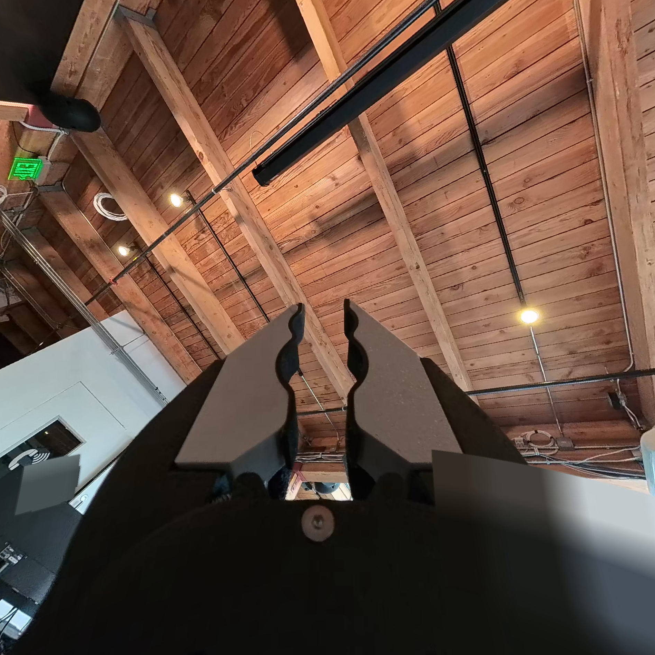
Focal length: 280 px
Estimate how far the point at 2,138 lies from the point at 582,340 in the physical scene. Answer: 5.54m
Would the point at 211,256 be more than 1.9m from the camera in this shot? Answer: yep
Determine whether the point at 582,340 is located at a distance greater than 1m from the camera. Answer: yep
How far apart are the point at 415,53 and the point at 211,256 in real space, point to point? Answer: 2.60m
Does the point at 415,53 or the point at 593,402 sit farther from the camera? Answer: the point at 593,402
Which is closer to where the photo was taken from, the point at 367,35 or the point at 2,138? Answer: the point at 367,35
Work out how far the point at 147,30 is from the point at 367,35. Answer: 1.74m
